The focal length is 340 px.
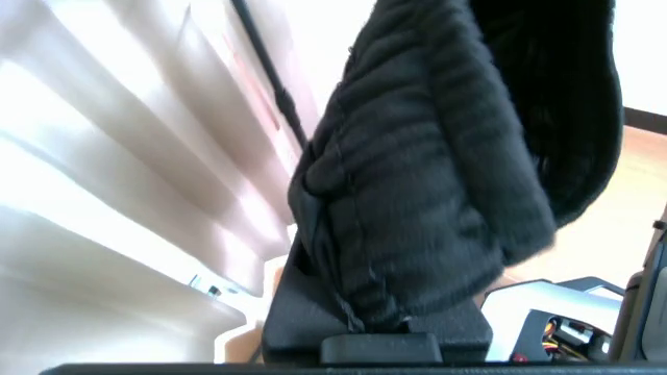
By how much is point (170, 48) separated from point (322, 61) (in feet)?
1.740

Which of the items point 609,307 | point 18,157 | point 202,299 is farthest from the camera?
point 202,299

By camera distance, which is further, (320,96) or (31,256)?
(320,96)

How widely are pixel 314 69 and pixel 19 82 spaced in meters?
0.728

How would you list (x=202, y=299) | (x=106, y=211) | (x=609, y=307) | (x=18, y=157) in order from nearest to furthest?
(x=18, y=157), (x=106, y=211), (x=609, y=307), (x=202, y=299)

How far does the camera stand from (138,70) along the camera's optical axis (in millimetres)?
648

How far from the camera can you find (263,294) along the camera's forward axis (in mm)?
1331

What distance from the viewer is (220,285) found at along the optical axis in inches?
44.60

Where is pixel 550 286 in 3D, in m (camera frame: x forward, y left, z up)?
(0.904, -0.591, -0.262)

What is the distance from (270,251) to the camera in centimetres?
132.5

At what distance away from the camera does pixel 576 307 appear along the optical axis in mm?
864

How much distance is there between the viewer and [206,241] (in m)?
0.998

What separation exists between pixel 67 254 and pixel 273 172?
0.597 metres

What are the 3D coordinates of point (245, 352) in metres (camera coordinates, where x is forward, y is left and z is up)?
(1.247, 0.314, -0.601)

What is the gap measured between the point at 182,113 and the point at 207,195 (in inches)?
9.78

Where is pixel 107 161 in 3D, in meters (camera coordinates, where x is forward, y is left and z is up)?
(0.674, 0.446, 0.056)

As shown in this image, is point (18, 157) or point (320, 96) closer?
point (18, 157)

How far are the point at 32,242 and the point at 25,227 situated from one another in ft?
0.121

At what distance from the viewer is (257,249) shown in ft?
4.161

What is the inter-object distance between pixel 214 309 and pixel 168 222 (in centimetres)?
43.4

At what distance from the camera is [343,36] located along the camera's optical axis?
108.6cm

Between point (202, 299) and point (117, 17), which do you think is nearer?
point (117, 17)

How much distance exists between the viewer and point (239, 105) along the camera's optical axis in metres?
0.884
